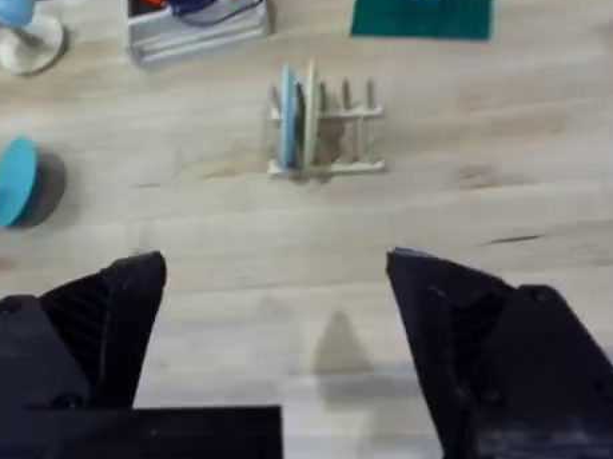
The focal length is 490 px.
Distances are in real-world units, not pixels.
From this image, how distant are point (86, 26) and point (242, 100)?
0.27 metres

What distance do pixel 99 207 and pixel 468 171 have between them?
0.42 m

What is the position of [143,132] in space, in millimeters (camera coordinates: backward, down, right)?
(-598, -122, -204)

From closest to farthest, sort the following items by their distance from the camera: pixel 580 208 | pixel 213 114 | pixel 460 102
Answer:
1. pixel 580 208
2. pixel 460 102
3. pixel 213 114

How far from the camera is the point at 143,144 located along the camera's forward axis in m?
0.59

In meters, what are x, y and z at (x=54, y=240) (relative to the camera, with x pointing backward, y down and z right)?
(-0.571, 0.014, -0.305)

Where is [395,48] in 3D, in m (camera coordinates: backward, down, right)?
(-0.587, -0.216, 0.105)

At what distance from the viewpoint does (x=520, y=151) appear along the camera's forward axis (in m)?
0.53

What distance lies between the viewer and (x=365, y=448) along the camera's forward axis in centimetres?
46.6

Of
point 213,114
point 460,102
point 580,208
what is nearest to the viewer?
point 580,208

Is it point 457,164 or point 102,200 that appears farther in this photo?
point 102,200

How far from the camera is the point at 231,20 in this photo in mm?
595

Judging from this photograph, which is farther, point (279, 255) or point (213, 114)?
point (213, 114)

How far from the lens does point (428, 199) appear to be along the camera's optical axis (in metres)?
0.53

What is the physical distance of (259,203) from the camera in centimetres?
55.0

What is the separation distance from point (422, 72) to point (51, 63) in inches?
19.39

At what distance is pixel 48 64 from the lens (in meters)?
0.65

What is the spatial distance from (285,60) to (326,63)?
52 millimetres

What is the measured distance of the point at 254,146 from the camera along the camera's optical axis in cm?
57.2

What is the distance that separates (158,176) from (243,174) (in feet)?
0.35

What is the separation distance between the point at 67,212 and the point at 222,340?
25.6 centimetres

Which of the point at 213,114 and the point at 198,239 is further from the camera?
the point at 213,114

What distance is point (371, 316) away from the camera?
19.62 inches
